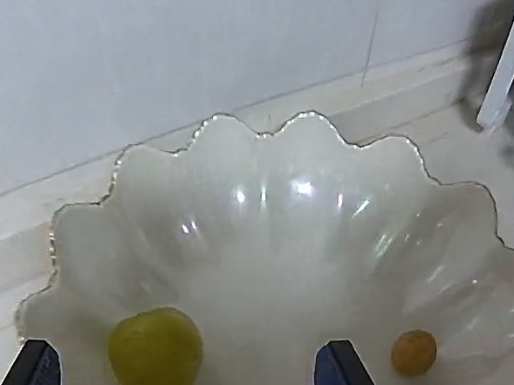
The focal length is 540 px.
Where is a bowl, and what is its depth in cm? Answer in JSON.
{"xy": [291, 240], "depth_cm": 35.1}
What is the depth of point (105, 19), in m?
0.267
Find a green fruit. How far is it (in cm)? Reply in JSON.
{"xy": [156, 347], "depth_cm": 25.7}
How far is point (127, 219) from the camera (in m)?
0.316
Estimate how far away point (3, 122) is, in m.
0.278
